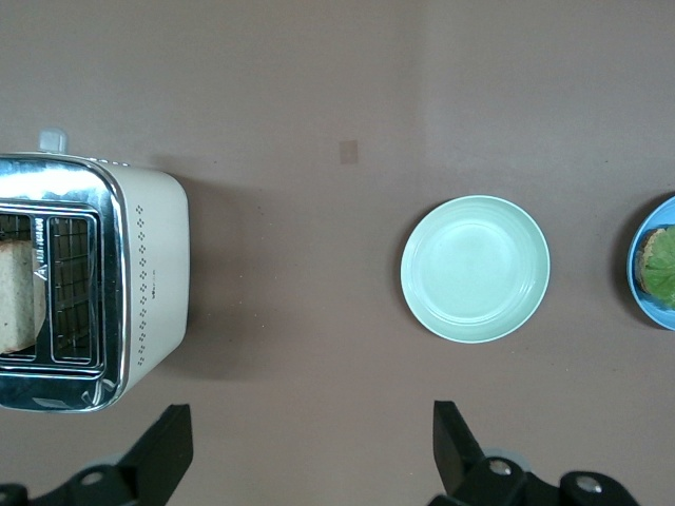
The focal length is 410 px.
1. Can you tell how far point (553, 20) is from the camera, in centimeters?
About 51.9 centimetres.
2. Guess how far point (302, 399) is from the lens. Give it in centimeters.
Close to 58.6 centimetres.
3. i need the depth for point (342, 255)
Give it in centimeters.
Roughly 55.8 centimetres from the viewpoint.
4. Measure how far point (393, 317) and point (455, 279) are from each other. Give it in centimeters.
Around 9.9 centimetres, point to point.
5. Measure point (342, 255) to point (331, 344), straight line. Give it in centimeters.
Best guess: 12.6 centimetres.
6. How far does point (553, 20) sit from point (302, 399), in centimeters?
They're about 60.8 centimetres apart.
